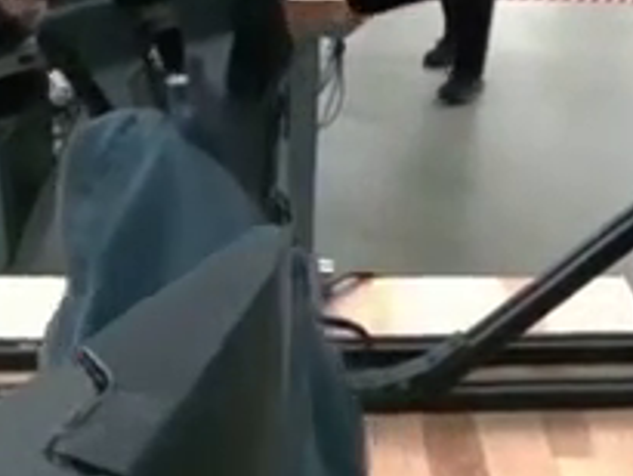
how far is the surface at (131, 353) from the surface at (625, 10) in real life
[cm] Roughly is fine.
457 centimetres
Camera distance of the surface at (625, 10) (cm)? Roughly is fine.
Its depth is about 431 centimetres.
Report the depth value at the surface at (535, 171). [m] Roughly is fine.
2.99 metres, roughly.
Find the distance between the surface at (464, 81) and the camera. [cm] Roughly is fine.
I'd estimate 341 centimetres.
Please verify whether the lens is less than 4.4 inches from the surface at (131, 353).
Yes.
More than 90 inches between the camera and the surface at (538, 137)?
Yes.
